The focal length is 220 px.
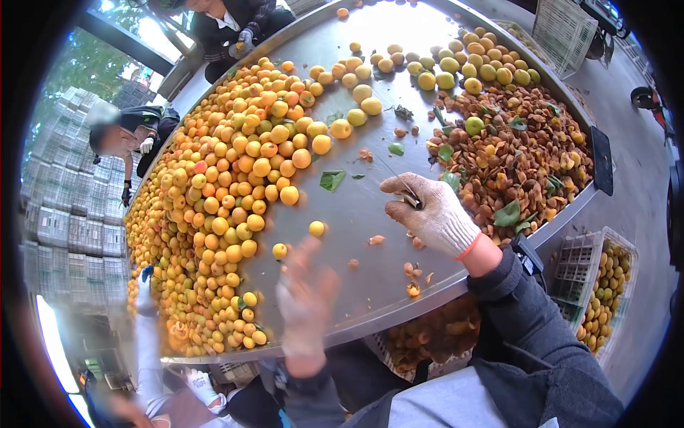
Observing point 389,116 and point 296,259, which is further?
point 389,116

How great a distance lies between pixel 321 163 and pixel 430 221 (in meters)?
0.34

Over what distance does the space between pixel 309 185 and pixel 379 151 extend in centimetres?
17.7

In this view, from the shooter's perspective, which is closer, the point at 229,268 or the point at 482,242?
the point at 482,242

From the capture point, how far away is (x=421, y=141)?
1.436 feet

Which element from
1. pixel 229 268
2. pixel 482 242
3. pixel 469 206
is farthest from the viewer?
pixel 229 268

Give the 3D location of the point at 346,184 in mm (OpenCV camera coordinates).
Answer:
(-11, -68, 470)

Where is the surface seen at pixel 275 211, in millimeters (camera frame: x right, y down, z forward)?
(-189, -12, 522)

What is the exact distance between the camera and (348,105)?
20.14 inches

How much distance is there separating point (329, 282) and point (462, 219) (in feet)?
0.59

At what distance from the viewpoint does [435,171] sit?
419 mm

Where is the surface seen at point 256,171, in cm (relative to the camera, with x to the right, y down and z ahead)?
(-23.1, -10.7, 48.9)

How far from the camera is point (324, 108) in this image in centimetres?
53.0

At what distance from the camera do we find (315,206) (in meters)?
0.49

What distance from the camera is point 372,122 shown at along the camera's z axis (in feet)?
1.60

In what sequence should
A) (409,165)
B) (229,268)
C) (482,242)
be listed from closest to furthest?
(482,242) < (409,165) < (229,268)

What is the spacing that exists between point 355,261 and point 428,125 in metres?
0.34

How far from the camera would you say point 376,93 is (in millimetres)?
492

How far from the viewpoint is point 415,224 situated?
25.3cm

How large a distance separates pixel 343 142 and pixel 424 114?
0.20 m

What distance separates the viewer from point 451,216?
235 millimetres

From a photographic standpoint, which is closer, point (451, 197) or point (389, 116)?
point (451, 197)

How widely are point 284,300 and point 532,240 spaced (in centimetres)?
38.7
